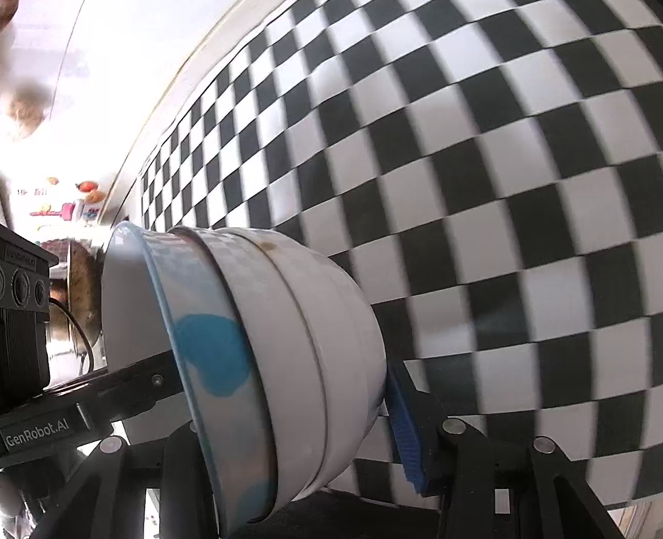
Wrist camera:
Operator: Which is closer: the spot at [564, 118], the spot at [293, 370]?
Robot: the spot at [293, 370]
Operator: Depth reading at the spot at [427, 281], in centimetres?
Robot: around 19.2cm
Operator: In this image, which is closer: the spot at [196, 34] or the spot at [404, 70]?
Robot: the spot at [404, 70]
